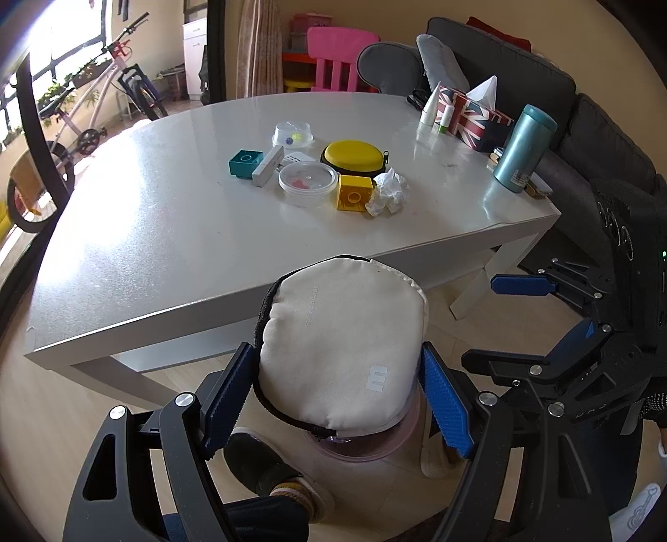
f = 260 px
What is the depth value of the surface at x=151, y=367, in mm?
approximately 346 millimeters
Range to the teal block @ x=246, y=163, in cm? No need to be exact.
approximately 25 centimeters
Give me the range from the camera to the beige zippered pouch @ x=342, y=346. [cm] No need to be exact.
approximately 11 centimeters
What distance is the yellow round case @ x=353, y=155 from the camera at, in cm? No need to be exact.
approximately 27 centimeters
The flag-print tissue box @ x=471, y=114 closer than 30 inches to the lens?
yes
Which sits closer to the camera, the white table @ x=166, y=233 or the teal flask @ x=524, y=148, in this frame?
the white table
